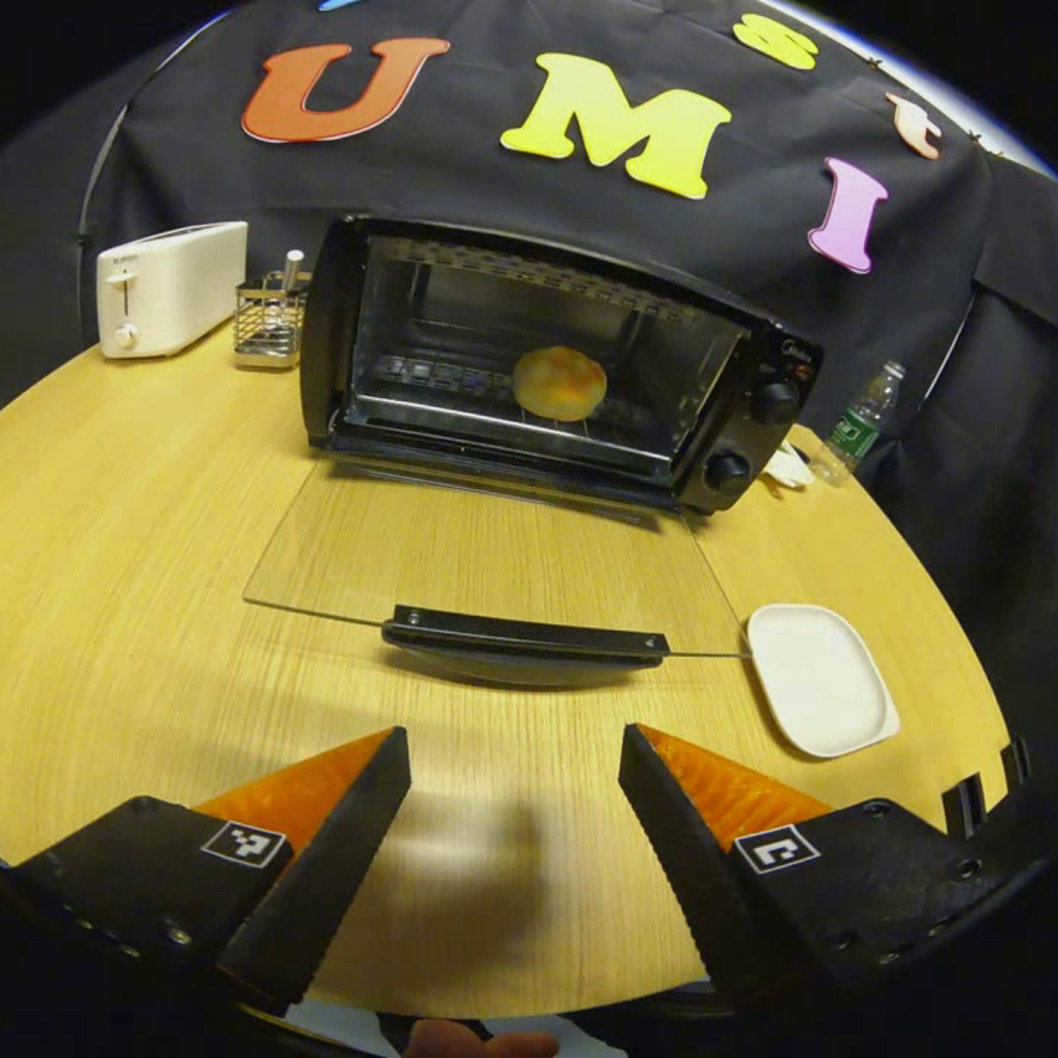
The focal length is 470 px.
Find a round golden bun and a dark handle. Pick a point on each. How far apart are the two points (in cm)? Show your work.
Round golden bun: pixel (559, 382), depth ≈ 29.1 cm
Dark handle: pixel (526, 639), depth ≈ 19.7 cm
Difference in the image plane ≈ 16.6 cm
Depth difference = 29.1 - 19.7 = 9.4 cm
Distance = √(difference in the image plane² + depth difference²) = √(16.6² + 9.4²) = 19.1 cm
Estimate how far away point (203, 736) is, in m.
0.15
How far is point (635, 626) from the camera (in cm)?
25.6
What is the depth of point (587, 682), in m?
0.22
